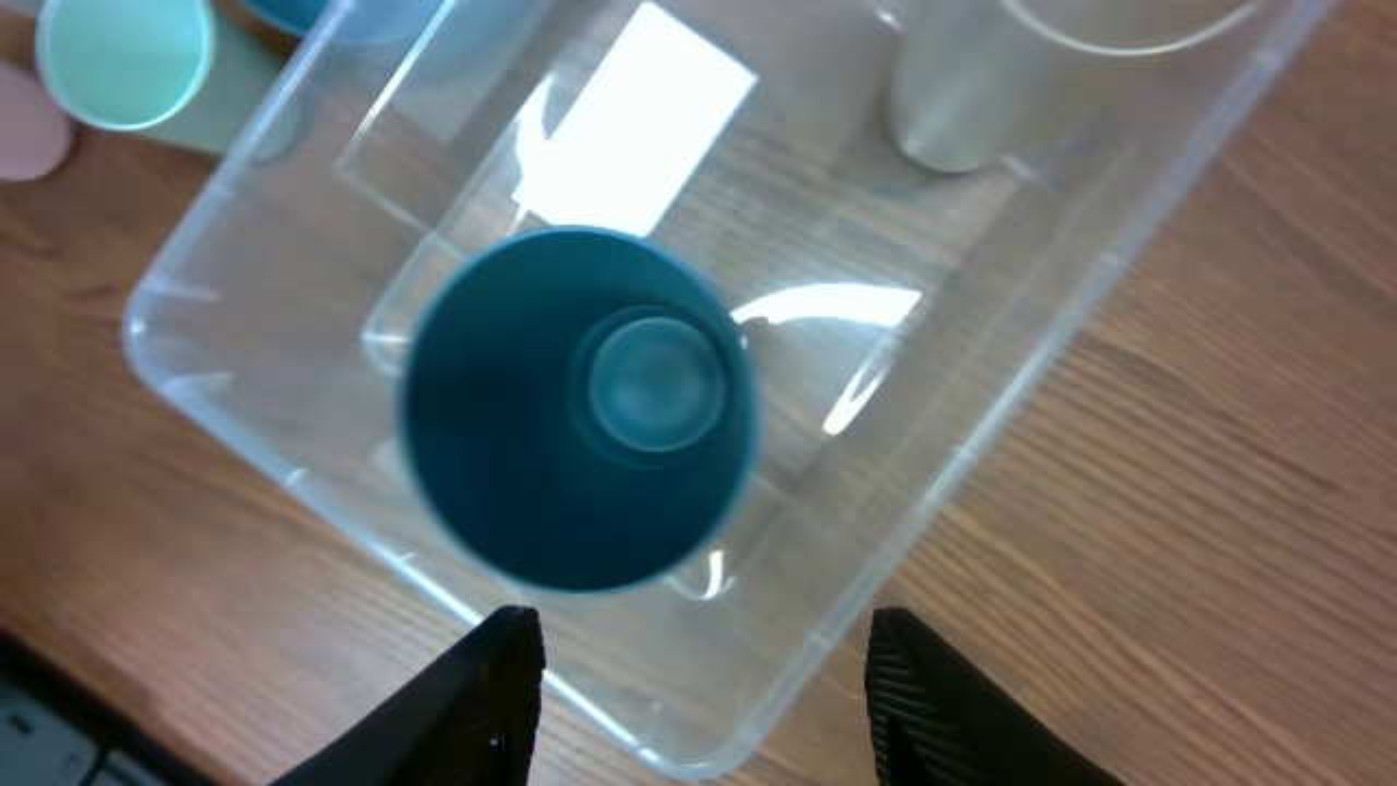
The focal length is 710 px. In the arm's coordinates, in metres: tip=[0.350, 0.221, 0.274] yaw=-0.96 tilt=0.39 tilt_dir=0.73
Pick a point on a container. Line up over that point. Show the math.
Container: at (671, 121)
Where the gripper would land: (721, 435)
Gap right in the image: about -0.028 m
Gap up in the image: about 0.165 m
Image right, in the arm's axes = (cos(yaw), sin(yaw)) = (cos(-0.96), sin(-0.96)) = (0.574, -0.819)
Image up, in the arm's axes = (-sin(yaw), cos(yaw)) = (0.819, 0.574)
Move = gap right * image right + gap up * image up = -0.028 * (0.574, -0.819) + 0.165 * (0.819, 0.574) = (0.119, 0.118) m
New position = tip + move = (0.350, 0.221) + (0.119, 0.118) = (0.469, 0.339) m
Length of the move = sqrt(0.119^2 + 0.118^2) = 0.168 m
Already lined up (within 0.02 m)? 0.168 >= 0.02, so no
